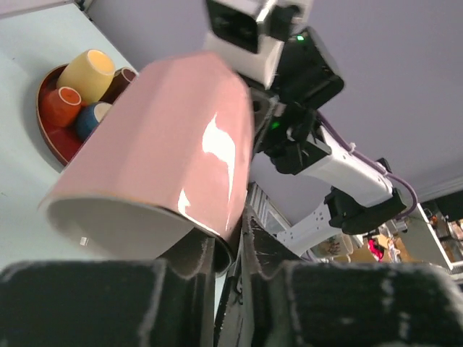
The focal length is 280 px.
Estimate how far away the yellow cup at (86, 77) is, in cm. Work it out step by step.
Actual size: about 8.7 cm
Endpoints: (78, 91), (101, 52)
Size in the image = sqrt((101 - 78)^2 + (91 - 52)^2) = 45 px
Depth = focal length * actual size / size in the image = 280 * 8.7 / 45 = 54.1 cm
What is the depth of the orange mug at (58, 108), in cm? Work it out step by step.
Actual size: about 7.3 cm
Endpoints: (51, 123), (70, 87)
Size in the image = sqrt((70 - 51)^2 + (123 - 87)^2) = 41 px
Depth = focal length * actual size / size in the image = 280 * 7.3 / 41 = 49.9 cm
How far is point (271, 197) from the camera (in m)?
1.041
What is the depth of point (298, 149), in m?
0.316
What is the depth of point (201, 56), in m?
0.155
